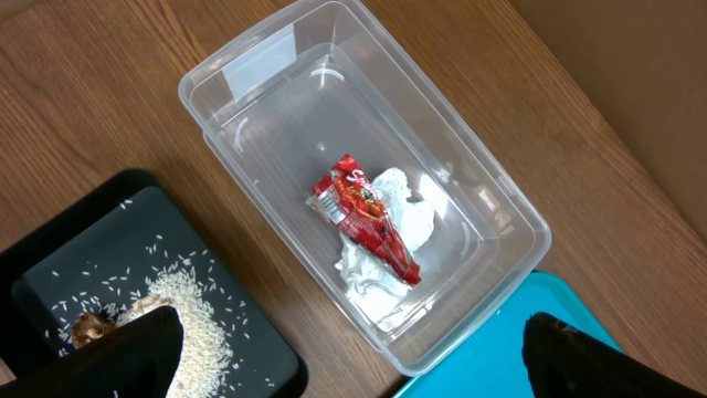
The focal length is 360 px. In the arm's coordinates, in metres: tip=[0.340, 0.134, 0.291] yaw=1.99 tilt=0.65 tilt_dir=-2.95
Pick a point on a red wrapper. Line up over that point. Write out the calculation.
Red wrapper: pixel (347, 203)
Going straight down, the gripper lands at: (305, 279)
Gap right in the image: about 0.033 m
Gap up in the image: about 0.073 m
Image right, in the arm's axes = (cos(yaw), sin(yaw)) = (cos(1.99), sin(1.99)) = (-0.407, 0.913)
Image up, in the arm's axes = (-sin(yaw), cos(yaw)) = (-0.913, -0.407)
Move = gap right * image right + gap up * image up = 0.033 * (-0.407, 0.913) + 0.073 * (-0.913, -0.407) = (-0.080, 0.000) m
New position = tip + move = (0.340, 0.134) + (-0.080, 0.000) = (0.260, 0.134) m
Distance to move = sqrt((-0.080)^2 + 0.000^2) = 0.080 m
Lined up to begin with (within 0.02 m)? 0.080 >= 0.02, so no
